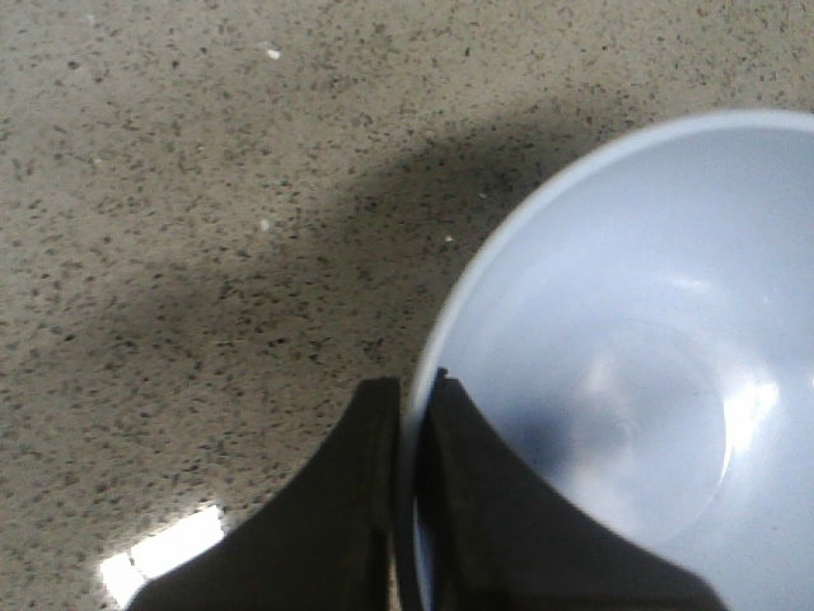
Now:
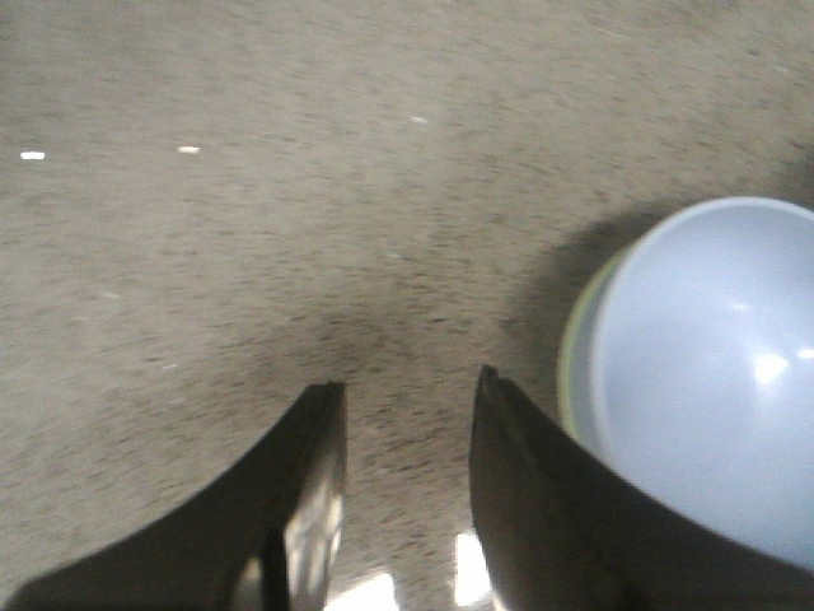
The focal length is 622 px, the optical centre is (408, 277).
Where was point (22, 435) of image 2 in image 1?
out of view
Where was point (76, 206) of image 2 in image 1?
out of view
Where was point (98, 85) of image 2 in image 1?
out of view
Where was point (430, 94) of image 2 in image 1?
[280, 19]
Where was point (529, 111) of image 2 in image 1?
[416, 59]
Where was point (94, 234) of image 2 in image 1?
out of view
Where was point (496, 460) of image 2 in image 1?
on the gripper
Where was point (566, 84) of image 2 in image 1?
[466, 27]
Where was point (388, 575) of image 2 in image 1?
out of view
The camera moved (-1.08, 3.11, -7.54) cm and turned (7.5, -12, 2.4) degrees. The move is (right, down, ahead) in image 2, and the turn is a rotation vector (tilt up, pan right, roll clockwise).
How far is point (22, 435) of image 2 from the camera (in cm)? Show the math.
Same point in image 1: out of view, so can't triangulate
Depth ≈ 27.4 cm
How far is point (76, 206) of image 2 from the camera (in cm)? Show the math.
Same point in image 1: out of view, so can't triangulate
Depth ≈ 29.6 cm
